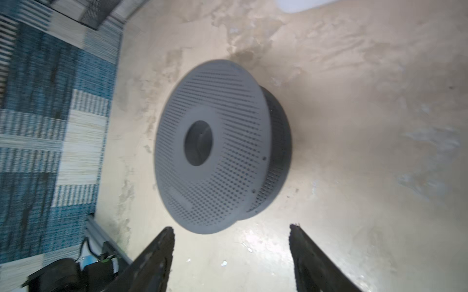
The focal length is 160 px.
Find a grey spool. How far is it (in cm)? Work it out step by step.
Position in the image: (213, 147)
Endpoints: (205, 233), (224, 60)
Span in the image = sqrt((224 - 205)^2 + (233 - 60)^2) = 174 px
Physical span: about 18.7 cm
Depth = focal length * physical span / span in the image = 160 * 18.7 / 174 = 17.2 cm
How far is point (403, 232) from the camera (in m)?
0.14
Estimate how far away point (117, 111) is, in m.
0.58
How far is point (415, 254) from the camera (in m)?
0.13
